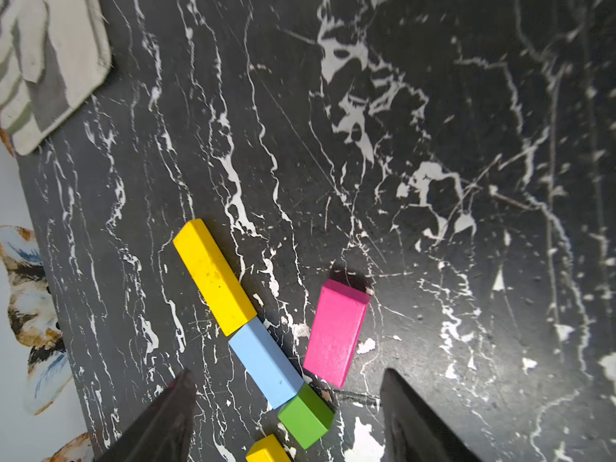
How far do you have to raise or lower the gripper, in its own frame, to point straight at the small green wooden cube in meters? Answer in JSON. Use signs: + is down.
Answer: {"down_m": 0.100}
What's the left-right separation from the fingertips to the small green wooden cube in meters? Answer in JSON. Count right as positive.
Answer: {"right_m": 0.011}
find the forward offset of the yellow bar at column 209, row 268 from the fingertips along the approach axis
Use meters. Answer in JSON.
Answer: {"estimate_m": 0.108}
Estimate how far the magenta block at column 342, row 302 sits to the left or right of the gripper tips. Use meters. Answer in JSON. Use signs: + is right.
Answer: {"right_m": 0.030}
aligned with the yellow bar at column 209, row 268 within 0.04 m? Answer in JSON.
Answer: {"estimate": false}
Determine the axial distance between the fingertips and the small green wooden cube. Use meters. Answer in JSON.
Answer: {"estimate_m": 0.047}
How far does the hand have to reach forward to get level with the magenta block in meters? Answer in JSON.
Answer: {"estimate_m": 0.058}
